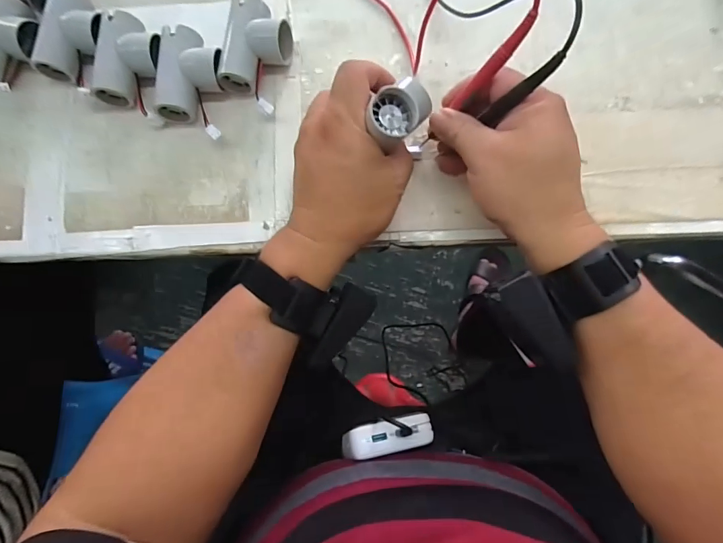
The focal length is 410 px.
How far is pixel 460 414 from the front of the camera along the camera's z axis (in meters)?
0.421

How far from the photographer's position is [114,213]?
1.174ft

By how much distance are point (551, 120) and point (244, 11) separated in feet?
0.888

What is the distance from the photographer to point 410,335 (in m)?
1.071

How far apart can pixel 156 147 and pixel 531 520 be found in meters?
0.414

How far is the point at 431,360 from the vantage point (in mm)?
1053

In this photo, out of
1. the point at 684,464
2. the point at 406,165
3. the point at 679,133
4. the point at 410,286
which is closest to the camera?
the point at 684,464

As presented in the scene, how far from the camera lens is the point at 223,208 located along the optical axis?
14.09 inches

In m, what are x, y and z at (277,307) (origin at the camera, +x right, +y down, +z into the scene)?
(-0.057, 0.024, 0.279)

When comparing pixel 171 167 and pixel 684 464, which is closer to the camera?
pixel 684 464

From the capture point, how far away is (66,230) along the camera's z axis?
0.361 m

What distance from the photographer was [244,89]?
1.209 ft

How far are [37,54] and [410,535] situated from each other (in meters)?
0.473

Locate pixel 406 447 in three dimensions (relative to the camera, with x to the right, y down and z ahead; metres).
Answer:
(0.037, 0.145, 0.337)

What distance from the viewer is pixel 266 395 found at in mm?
291

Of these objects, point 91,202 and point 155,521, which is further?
point 91,202

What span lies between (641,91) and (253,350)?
15.05 inches

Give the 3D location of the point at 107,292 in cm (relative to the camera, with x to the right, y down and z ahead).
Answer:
(-65.9, 5.5, 106.6)

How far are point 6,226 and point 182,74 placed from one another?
0.207 metres

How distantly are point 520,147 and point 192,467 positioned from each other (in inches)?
11.42

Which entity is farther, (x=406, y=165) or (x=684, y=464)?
(x=406, y=165)

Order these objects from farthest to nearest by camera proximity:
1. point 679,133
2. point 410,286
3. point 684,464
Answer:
point 410,286
point 679,133
point 684,464

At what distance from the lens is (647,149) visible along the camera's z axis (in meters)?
0.345
